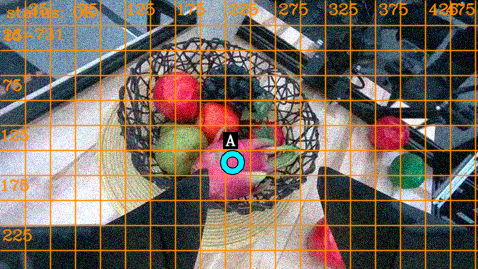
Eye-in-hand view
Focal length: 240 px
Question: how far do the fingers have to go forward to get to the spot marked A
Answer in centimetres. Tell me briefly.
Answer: Roughly 19.4 cm ahead of the tips.

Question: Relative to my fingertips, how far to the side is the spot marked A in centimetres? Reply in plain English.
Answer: 2.2 cm to the left to line up with the spot marked A.

